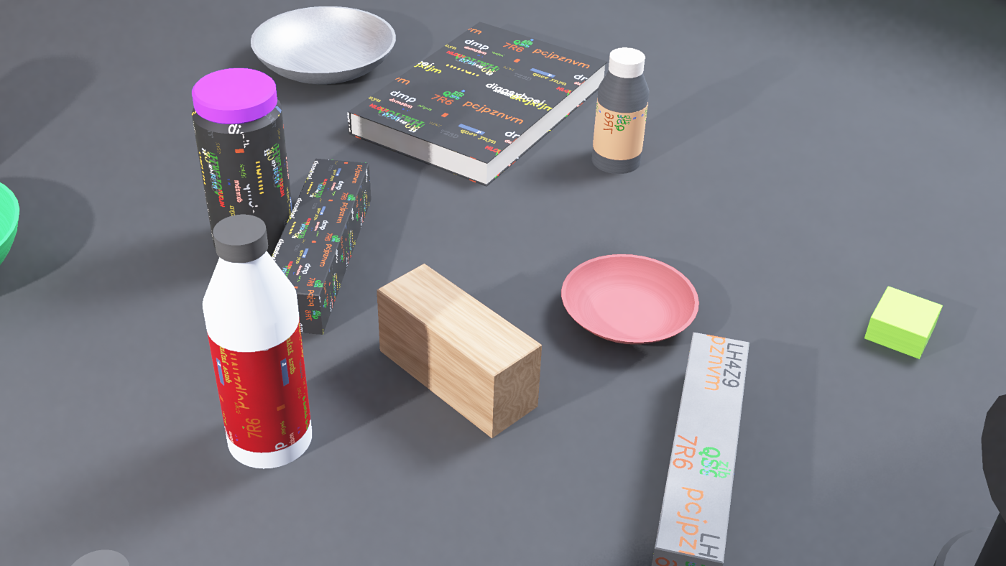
Q1. What is the distance between the camera and the point at x=301, y=253 (metres)? Leave out the unit.
A1. 0.86

Q2. Estimate the camera's range to the jar at x=242, y=149. Use metres. Leave out the unit.
A2. 0.83

Q3. If I drew a straight line from the block at x=903, y=322 to the book at x=478, y=102, how long would it be (metres)? Leave out the unit.
A3. 0.44

Q4. Between the bottle at x=256, y=348 and the point at x=809, y=75, how far is it (metres)? Leave out the unit.
A4. 0.73

